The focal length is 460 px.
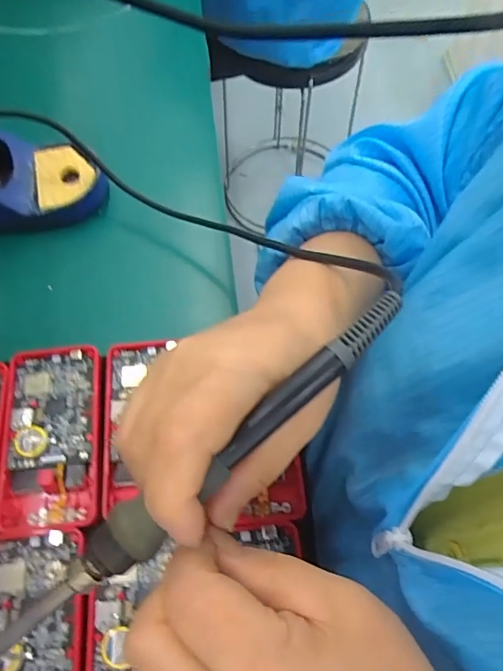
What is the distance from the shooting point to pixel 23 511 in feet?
0.90

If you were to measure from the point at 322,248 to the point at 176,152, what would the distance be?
1.636 ft

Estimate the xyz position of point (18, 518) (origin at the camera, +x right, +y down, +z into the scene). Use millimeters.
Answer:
(-145, 114, 270)

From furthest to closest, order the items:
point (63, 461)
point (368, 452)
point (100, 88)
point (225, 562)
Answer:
point (100, 88) > point (63, 461) > point (368, 452) > point (225, 562)

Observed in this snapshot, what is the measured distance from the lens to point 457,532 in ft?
0.68

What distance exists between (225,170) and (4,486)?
1.26 meters

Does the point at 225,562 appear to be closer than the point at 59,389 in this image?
Yes

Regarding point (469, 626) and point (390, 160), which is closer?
point (469, 626)

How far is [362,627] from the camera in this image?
0.495 feet

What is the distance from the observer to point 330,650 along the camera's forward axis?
138mm

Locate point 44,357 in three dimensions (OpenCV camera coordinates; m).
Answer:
(-0.148, 0.017, 0.324)

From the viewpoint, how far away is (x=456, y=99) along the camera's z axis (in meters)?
0.29

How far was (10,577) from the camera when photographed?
25.6 centimetres

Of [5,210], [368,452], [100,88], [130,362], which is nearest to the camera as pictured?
[368,452]

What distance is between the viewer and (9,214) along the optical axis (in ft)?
1.26

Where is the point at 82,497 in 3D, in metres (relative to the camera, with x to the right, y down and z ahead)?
(-0.108, 0.104, 0.280)

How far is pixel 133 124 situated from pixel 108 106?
0.04m

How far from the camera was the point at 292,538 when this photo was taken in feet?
0.87

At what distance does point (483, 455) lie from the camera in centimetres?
17.6

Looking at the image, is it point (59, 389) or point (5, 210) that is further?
point (5, 210)

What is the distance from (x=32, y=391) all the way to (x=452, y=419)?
0.860ft

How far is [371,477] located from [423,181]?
181mm

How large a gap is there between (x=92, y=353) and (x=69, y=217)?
144mm
